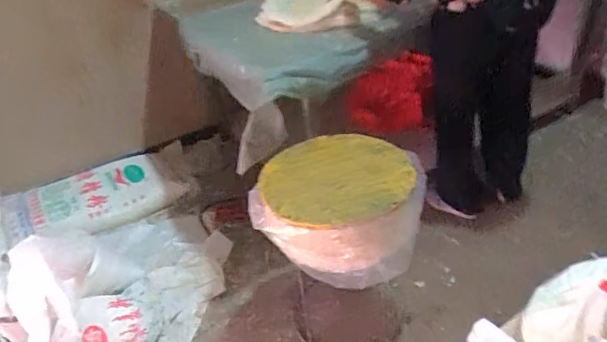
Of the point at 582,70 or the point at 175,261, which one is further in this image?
the point at 582,70

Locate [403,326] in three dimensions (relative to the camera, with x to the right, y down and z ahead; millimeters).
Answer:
(322, 501, 1516)

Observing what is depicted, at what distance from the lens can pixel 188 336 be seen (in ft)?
5.167

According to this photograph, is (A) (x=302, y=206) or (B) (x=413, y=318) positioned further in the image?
(B) (x=413, y=318)

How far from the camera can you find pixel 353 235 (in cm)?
111.5

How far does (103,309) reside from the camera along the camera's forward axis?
61.65 inches

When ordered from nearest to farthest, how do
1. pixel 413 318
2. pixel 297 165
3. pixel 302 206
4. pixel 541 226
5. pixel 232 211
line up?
pixel 302 206 < pixel 297 165 < pixel 413 318 < pixel 541 226 < pixel 232 211

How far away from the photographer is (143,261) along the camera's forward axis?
5.892 feet

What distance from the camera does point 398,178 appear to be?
1.169 metres

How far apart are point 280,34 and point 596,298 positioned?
122.4cm

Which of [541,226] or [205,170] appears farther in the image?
[205,170]

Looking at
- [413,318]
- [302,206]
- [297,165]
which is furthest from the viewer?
[413,318]

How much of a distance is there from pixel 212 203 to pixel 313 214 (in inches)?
40.02

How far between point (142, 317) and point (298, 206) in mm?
765

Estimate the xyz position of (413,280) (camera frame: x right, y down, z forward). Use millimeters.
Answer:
(385, 383, 1645)

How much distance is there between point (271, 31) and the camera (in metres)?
1.627

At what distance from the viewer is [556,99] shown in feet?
7.249

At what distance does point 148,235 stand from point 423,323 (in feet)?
3.704

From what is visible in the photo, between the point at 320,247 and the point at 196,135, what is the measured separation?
1.705m

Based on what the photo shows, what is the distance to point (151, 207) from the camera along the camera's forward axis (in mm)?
2090

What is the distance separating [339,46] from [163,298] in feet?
3.490

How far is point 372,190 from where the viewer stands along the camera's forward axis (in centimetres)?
115.7

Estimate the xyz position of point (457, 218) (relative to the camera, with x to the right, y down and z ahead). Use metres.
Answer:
(0.591, 0.182, 1.811)
